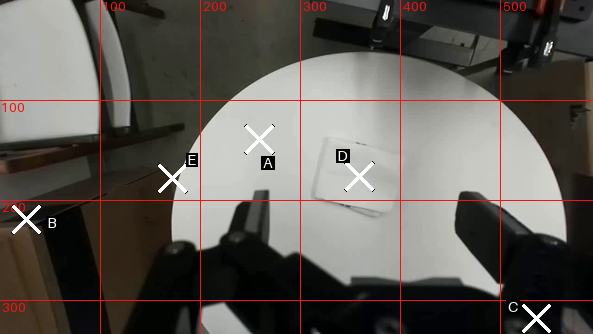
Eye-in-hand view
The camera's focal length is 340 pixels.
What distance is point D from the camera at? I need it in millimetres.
740 millimetres.

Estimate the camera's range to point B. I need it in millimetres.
1040 millimetres.

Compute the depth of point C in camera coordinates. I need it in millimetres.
75 millimetres.

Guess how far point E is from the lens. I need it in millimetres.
1751 millimetres.

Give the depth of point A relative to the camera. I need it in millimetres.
770 millimetres.

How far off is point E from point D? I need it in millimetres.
1278 millimetres.

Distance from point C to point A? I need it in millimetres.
715 millimetres.

